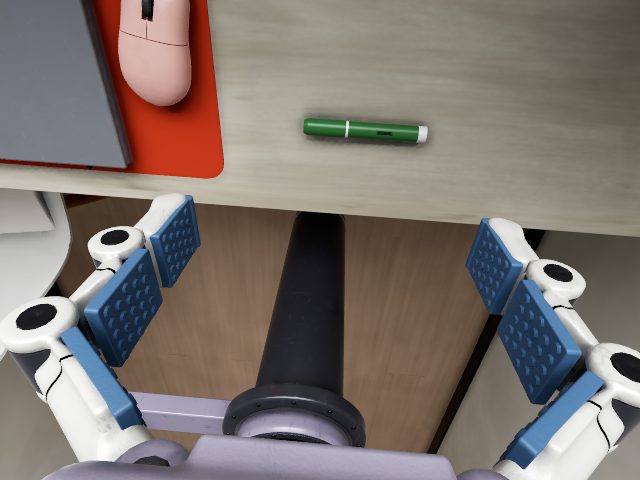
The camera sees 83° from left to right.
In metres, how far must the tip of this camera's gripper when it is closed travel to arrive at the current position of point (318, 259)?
0.475

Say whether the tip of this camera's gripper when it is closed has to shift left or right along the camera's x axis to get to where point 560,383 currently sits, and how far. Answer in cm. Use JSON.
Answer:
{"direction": "right", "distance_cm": 5.4}

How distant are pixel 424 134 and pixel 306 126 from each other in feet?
0.382

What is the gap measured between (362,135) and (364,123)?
12 mm

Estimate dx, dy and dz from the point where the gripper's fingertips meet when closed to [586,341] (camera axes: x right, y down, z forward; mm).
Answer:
(59, 29, -52)

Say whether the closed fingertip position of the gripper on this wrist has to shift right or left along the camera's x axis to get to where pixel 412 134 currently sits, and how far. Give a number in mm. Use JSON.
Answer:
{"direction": "right", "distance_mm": 86}

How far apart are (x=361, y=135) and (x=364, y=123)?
12mm

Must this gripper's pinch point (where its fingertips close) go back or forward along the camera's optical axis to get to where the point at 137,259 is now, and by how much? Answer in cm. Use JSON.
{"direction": "back", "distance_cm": 3.8}

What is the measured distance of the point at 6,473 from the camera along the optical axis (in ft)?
4.649

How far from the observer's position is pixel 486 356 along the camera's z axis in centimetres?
154.2

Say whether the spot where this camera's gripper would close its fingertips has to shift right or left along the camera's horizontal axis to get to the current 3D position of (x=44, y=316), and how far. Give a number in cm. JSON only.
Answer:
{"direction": "left", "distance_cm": 6.8}

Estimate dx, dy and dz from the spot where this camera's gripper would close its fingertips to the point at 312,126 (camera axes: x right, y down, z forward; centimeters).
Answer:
(-1.3, -10.8, 21.6)

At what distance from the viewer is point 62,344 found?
7.8cm

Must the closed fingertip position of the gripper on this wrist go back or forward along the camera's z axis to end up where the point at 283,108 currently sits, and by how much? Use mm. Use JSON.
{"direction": "forward", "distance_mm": 224}

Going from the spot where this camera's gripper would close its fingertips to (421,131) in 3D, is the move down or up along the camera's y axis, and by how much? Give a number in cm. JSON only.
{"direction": "up", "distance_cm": 10.3}

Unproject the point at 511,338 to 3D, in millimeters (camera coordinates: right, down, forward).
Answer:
(57, 29, 107)

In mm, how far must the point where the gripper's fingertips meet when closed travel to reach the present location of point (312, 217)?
588

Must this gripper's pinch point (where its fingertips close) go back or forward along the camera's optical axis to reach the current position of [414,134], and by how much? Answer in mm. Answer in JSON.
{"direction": "forward", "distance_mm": 215}

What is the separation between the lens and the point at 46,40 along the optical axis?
1.050 ft

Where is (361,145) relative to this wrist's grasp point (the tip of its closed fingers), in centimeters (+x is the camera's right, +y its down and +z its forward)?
(3.8, -9.6, 24.1)
